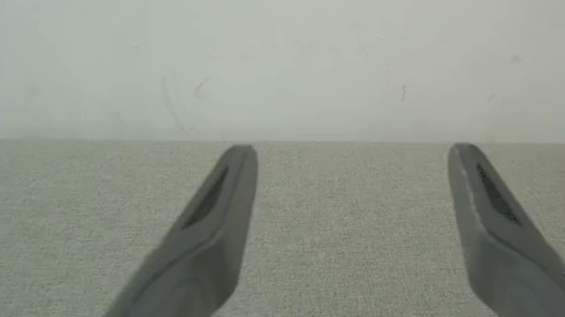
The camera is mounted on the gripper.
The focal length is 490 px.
depth of the point at (467,82): 55.3 cm.
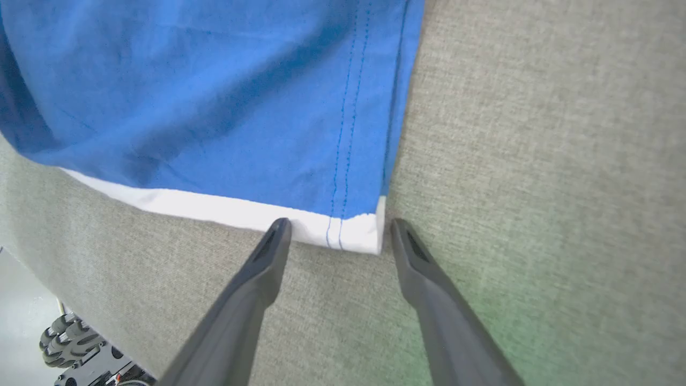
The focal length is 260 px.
depth of the point at (89,287): 14.0 cm.
